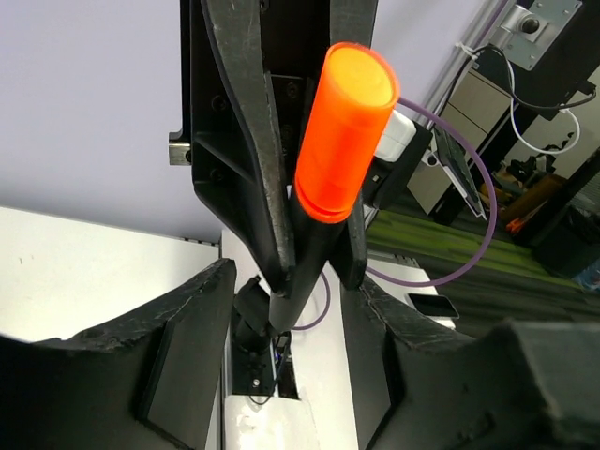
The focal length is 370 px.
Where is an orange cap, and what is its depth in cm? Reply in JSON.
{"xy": [357, 94], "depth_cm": 7.6}
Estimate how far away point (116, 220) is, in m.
0.78
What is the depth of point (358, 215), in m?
0.12
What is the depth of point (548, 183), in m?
3.76
